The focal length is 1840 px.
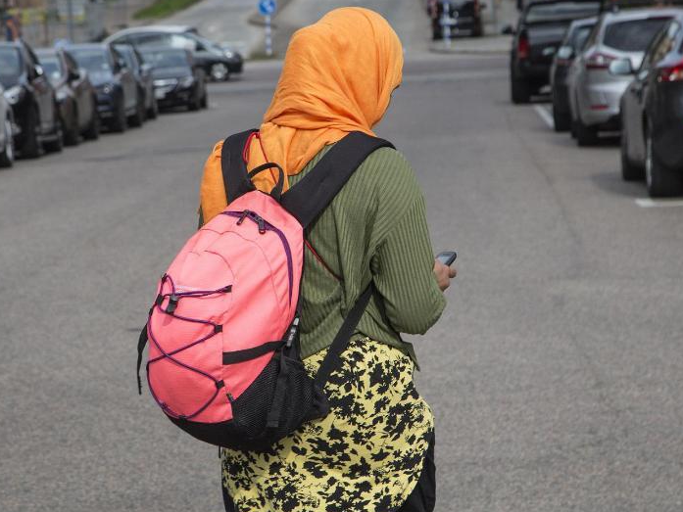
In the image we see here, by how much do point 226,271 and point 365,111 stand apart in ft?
1.69

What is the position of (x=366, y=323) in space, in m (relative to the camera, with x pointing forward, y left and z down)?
(3.62, -0.05, 0.13)

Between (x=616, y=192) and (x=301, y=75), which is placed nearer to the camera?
(x=301, y=75)

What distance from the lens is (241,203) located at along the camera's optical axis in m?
3.48

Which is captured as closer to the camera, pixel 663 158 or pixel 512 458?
pixel 512 458

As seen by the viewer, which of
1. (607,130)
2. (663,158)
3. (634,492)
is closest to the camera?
(634,492)

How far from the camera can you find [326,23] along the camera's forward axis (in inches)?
142

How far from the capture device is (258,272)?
3.34 metres

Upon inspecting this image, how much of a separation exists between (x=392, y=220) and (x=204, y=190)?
0.40 m

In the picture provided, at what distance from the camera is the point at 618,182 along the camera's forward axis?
687 inches

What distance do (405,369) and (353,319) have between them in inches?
6.3

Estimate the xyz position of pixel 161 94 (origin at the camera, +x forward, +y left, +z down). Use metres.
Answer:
(37.17, 3.65, -3.27)

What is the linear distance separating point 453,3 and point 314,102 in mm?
63400

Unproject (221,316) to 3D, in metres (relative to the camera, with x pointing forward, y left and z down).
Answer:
(3.31, 0.21, 0.11)

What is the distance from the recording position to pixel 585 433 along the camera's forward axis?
23.2 feet

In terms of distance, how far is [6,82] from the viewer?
25712 mm

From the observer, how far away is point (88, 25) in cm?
7141

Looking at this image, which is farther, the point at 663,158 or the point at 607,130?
the point at 607,130

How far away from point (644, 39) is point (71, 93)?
31.7ft

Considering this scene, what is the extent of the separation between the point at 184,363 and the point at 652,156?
1270 centimetres

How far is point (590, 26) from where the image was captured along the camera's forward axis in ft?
87.3

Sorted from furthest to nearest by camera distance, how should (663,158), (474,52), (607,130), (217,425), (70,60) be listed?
(474,52) > (70,60) > (607,130) > (663,158) > (217,425)

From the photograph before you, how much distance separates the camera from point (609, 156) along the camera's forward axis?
822 inches
